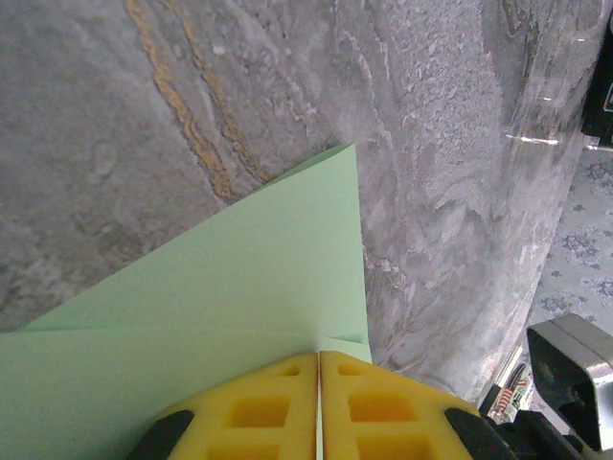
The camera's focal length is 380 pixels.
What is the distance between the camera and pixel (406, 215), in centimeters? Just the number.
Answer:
11.8
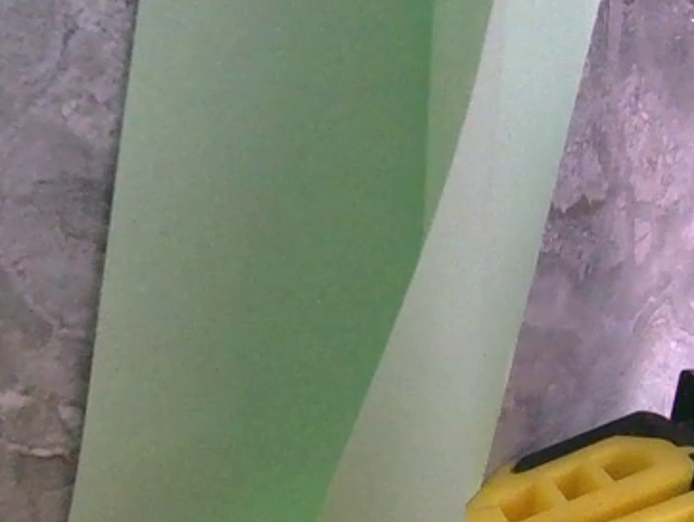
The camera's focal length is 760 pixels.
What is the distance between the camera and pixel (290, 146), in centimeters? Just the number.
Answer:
8.8
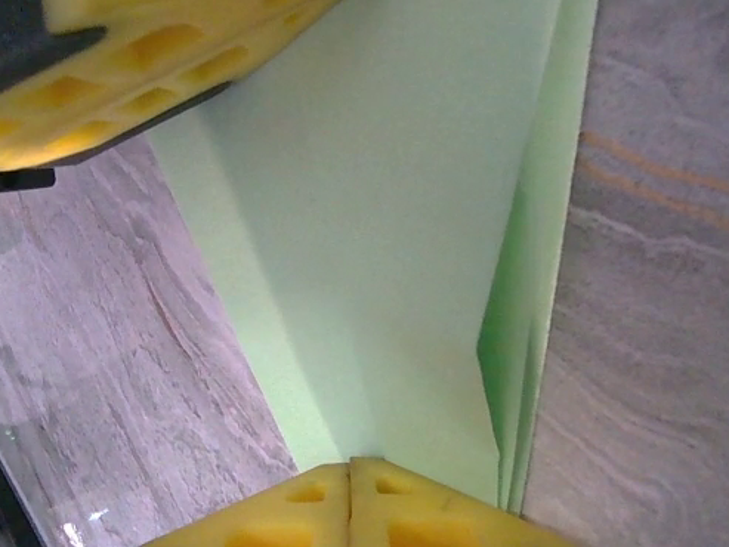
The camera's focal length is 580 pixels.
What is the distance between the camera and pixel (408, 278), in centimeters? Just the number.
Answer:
8.1
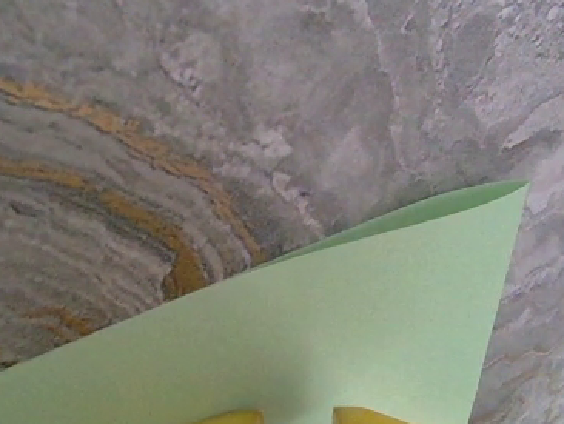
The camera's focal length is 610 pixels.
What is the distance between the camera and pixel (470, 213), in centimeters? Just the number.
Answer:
10.8
